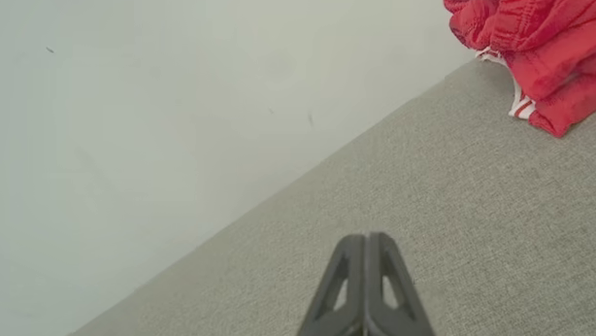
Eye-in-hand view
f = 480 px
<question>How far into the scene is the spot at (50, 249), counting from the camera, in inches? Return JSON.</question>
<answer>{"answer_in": 30.7}</answer>
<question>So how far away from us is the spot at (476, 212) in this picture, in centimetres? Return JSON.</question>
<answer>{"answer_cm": 25.1}</answer>
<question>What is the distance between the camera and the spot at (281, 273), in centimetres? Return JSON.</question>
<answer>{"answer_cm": 34.0}</answer>
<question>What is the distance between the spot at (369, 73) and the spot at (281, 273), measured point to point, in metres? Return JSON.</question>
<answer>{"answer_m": 0.359}</answer>
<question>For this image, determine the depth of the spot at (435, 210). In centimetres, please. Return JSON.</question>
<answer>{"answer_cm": 27.7}</answer>
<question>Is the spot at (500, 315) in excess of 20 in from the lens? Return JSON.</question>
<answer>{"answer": false}</answer>
